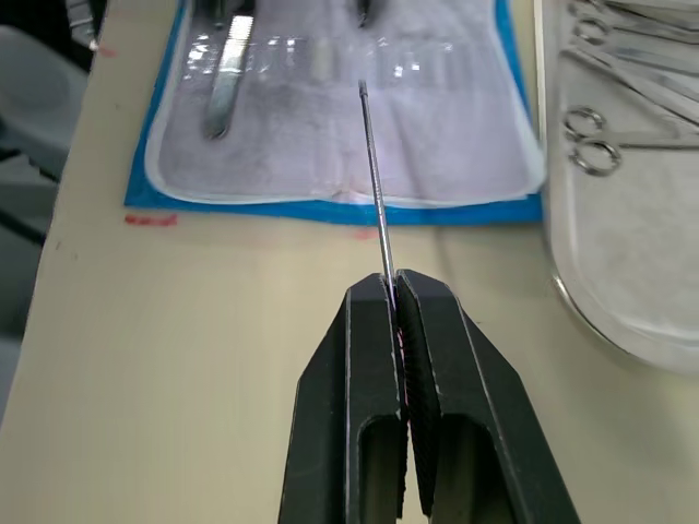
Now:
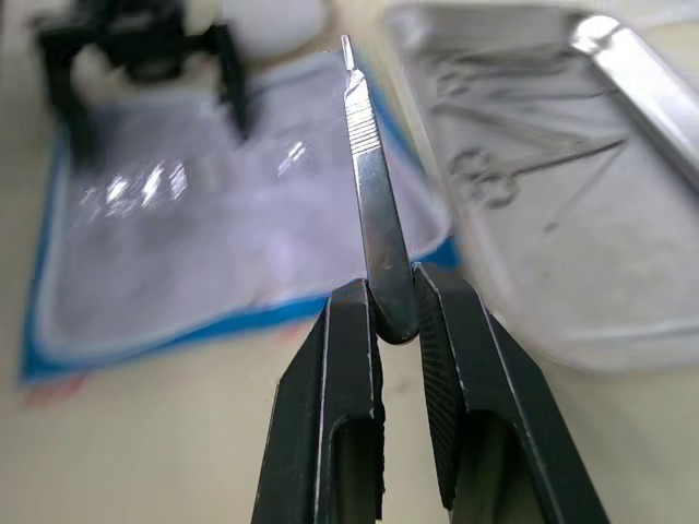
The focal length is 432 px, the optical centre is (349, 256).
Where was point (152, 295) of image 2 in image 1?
[248, 159]
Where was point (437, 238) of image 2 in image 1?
[529, 186]
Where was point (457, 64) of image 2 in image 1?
[603, 10]
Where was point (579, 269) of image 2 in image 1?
[653, 259]
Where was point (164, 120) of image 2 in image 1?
out of view
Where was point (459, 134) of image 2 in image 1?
[578, 88]
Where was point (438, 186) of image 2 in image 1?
[542, 136]
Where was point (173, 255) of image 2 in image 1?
[274, 128]
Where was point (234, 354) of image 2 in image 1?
[310, 235]
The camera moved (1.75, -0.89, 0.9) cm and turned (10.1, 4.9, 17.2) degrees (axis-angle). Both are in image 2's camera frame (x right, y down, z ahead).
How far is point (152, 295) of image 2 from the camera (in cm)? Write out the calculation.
Match in image 1: (248, 159)
Lens distortion: small
Corrected for the turn = (248, 159) rotated by (-10.1, -4.9, -17.2) degrees = (197, 274)
Disparity in x = 197 − 152 = 45 px
Pixels from centre = 197 − 349 = -152 px
Depth = (focal length × move right − pixels from centre × move ahead) / disparity = (432 × 1.75 − (-152) × 0.9) / 45 = (756 − (-136.8)) / 45 = 892.8 / 45 = 19.8 cm
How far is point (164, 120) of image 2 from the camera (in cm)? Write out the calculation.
Match in image 1: out of view, so can't triangulate
Depth ≈ 25.6 cm
